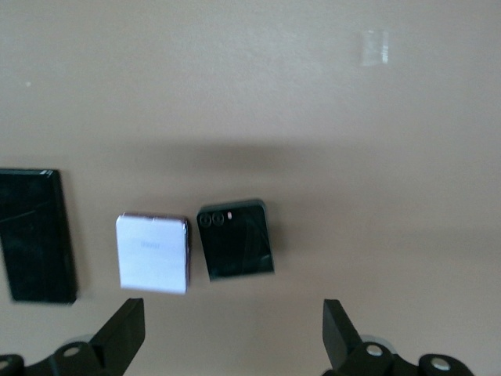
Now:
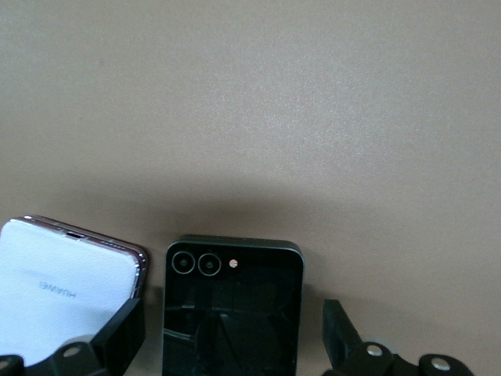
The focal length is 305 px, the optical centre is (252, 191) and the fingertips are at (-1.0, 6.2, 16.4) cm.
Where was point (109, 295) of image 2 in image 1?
[175, 242]
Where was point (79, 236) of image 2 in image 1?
[152, 217]
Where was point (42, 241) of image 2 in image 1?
[136, 224]
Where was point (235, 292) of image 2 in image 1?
[233, 230]
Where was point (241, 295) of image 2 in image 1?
[237, 231]
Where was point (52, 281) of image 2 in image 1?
[147, 240]
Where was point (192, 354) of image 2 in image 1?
[220, 260]
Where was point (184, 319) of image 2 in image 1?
[212, 247]
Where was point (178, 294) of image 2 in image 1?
[207, 237]
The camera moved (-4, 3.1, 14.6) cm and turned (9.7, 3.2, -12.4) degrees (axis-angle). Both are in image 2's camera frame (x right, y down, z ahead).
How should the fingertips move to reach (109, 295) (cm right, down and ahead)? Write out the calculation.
Same point in image 1: (175, 242)
Lens distortion: small
Corrected for the turn = (175, 242) rotated by (-9.7, -3.2, 12.4) degrees = (138, 277)
Disparity in x = 138 − 109 = 29 px
Pixels from centre = 138 − 252 = -114 px
Depth = (focal length × move right − pixels from centre × move ahead) / disparity = (305 × (-4) − (-114) × 14.6) / 29 = (-1220 − (-1664.4)) / 29 = 444.4 / 29 = 15.3 cm
Right of the camera ≈ -7.3 cm
Down from the camera ≈ 5.3 cm
From the fingertips = (right, down, depth) − fingertips = (-7.3, 5.3, 15.3) − (-1.0, 6.2, 16.4) = (-6.3, -0.9, -1.1) cm
Between the fingers? no
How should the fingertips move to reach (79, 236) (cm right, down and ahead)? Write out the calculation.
Same point in image 1: (152, 217)
Lens distortion: small
Corrected for the turn = (152, 217) rotated by (-9.7, -3.2, 12.4) degrees = (121, 246)
Disparity in x = 121 − 79 = 42 px
Pixels from centre = 121 − 252 = -131 px
Depth = (focal length × move right − pixels from centre × move ahead) / disparity = (305 × (-4) − (-131) × 14.6) / 42 = (-1220 − (-1912.6)) / 42 = 692.6 / 42 = 16.5 cm
Right of the camera = (x − centre x) × depth / focal length = (79 − 252) × 16.5 / 305 = -9.4 cm
Down from the camera = (y − centre y) × depth / focal length = (236 − 191) × 16.5 / 305 = 2.4 cm
From the fingertips = (right, down, depth) − fingertips = (-9.4, 2.4, 16.5) − (-1.0, 6.2, 16.4) = (-8.4, -3.8, 0.1) cm
Between the fingers? no
